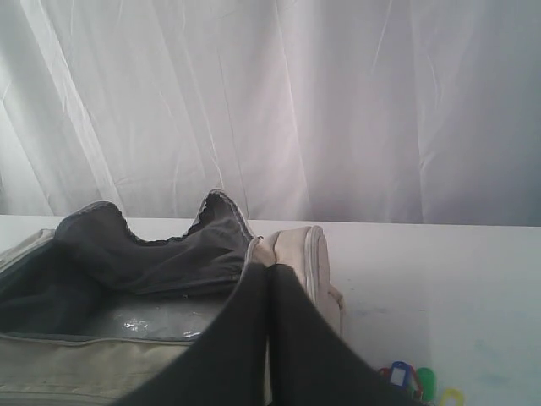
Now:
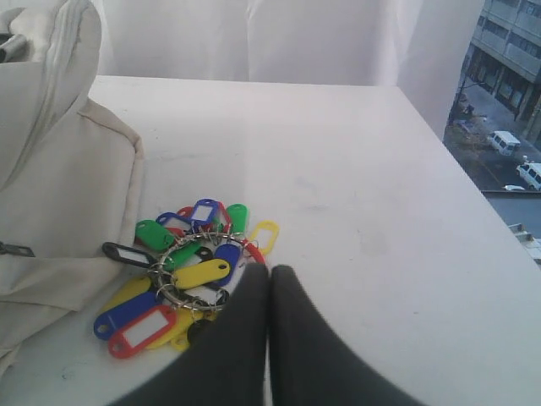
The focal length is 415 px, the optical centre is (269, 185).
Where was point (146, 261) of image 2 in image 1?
out of view
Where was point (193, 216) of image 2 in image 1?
[391, 380]
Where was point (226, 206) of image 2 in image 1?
[415, 370]
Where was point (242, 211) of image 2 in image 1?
[429, 375]
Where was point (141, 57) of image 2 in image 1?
[331, 202]
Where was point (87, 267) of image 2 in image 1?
out of view
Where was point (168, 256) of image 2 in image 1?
out of view
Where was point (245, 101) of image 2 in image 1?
[422, 247]
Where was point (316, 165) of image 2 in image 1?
[496, 328]
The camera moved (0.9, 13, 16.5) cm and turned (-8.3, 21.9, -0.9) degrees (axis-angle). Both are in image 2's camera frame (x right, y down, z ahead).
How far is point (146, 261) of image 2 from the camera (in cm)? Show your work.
In image 1: out of view, so can't triangulate
Depth ≈ 33.5 cm
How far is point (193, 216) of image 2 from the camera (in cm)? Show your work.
In image 1: (391, 380)
Lens distortion: small
Corrected for the turn = (391, 380) rotated by (8.3, -21.9, 0.9) degrees = (224, 306)
Disparity in y = 306 − 216 = 90 px
Pixels from centre = 306 − 185 = 121 px
Depth = (focal length × move down − pixels from centre × move ahead) / disparity = (415 × 13 − 121 × 16.5) / 90 = (5395 − 1996.5) / 90 = 3398.5 / 90 = 37.8 cm
